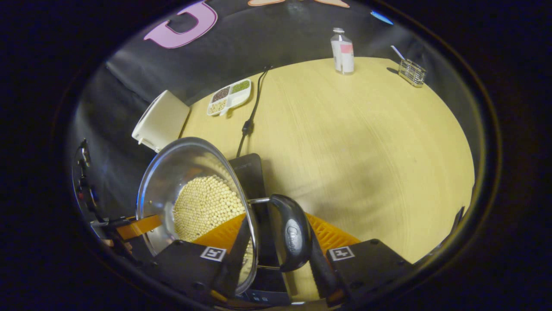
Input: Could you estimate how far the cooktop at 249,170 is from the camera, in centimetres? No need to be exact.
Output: 21 cm from the camera.
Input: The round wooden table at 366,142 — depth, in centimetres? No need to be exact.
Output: Looks like 22 cm.
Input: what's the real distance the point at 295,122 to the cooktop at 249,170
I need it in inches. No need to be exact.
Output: ~6 in
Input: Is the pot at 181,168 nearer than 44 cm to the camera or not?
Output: Yes.
